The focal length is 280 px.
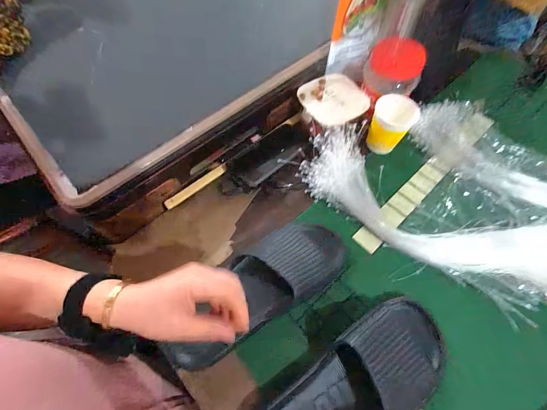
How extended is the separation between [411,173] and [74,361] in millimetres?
531

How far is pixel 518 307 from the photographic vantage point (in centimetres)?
37.6

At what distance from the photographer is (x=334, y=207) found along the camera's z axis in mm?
454

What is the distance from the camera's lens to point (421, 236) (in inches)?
15.90

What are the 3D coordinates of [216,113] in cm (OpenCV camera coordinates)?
(-8.8, -14.1, 42.8)

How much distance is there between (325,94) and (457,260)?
1.134ft

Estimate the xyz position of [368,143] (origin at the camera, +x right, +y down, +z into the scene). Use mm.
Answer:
(176, -113, 515)

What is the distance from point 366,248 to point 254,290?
0.184 m

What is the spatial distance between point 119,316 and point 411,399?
0.330m

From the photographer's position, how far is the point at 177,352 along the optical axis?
34.3 cm

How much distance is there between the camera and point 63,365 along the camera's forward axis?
24.8cm

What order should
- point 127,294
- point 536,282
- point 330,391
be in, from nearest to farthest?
point 127,294, point 330,391, point 536,282

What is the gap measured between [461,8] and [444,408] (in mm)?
803

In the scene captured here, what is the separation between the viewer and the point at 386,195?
46.9 cm

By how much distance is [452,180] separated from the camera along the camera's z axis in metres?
0.476

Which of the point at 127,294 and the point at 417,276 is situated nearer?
the point at 127,294

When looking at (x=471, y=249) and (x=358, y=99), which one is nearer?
(x=471, y=249)

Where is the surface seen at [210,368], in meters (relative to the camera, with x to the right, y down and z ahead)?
(-0.078, 0.205, 0.348)

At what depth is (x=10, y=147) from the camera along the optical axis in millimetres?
706

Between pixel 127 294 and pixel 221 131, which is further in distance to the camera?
pixel 221 131

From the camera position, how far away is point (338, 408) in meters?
0.316

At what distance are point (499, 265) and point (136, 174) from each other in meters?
0.527

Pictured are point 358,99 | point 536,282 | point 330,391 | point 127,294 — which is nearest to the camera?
point 127,294
